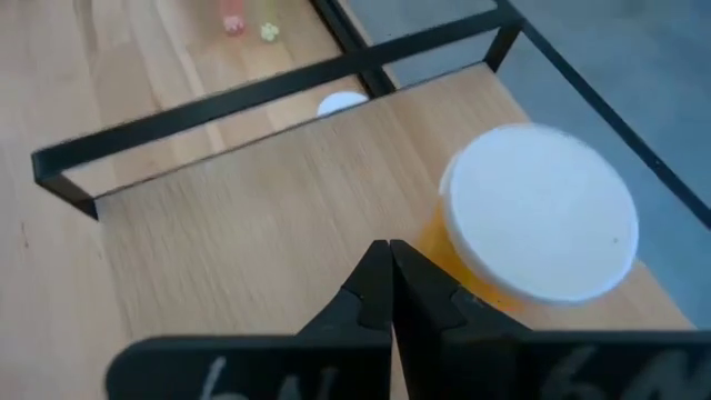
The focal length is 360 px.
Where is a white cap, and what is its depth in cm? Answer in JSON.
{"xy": [541, 215], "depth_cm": 8.7}
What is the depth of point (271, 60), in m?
0.372
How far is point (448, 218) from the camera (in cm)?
8.9
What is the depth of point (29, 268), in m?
0.272
